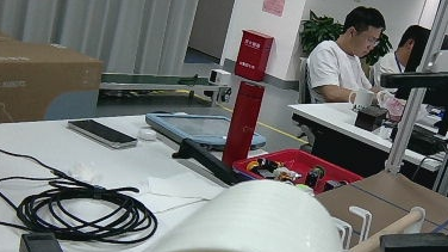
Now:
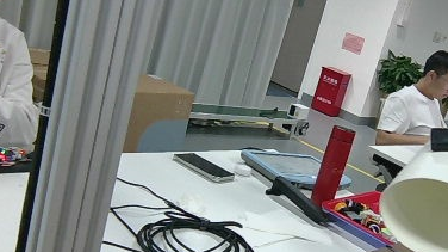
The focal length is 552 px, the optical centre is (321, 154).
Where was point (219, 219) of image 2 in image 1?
[116, 185]
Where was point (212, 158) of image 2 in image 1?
[113, 124]
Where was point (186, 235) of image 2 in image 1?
[76, 205]
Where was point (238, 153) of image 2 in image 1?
[143, 117]
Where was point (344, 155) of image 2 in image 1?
[255, 112]
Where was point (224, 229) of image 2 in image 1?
[119, 196]
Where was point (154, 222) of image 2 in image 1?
[37, 194]
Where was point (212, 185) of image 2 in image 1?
[111, 152]
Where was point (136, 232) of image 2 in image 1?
[17, 205]
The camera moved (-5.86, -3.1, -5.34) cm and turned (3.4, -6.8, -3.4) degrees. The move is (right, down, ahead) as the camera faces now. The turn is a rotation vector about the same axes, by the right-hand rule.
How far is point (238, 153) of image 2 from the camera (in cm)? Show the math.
Same point in image 1: (143, 117)
Lens distortion: small
Corrected for the turn = (143, 117) rotated by (-3.4, 6.8, 3.4) degrees = (215, 142)
Disparity in x = 215 − 238 = -23 px
Pixels from centre = 215 − 321 = -106 px
Depth = (focal length × move right − pixels from centre × move ahead) / disparity = (552 × (-5.86) − (-106) × (-5.34)) / (-23) = (-3234.72 − 566.04) / (-23) = -3800.76 / (-23) = 165.3 cm
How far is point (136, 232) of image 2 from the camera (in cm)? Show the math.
Same point in image 1: (17, 205)
Lens distortion: small
Corrected for the turn = (17, 205) rotated by (-3.4, 6.8, 3.4) degrees = (93, 219)
Disparity in x = 93 − 136 = -43 px
Pixels from centre = 93 − 321 = -228 px
Depth = (focal length × move right − pixels from centre × move ahead) / disparity = (552 × (-5.86) − (-228) × (-5.34)) / (-43) = (-3234.72 − 1217.52) / (-43) = -4452.24 / (-43) = 103.5 cm
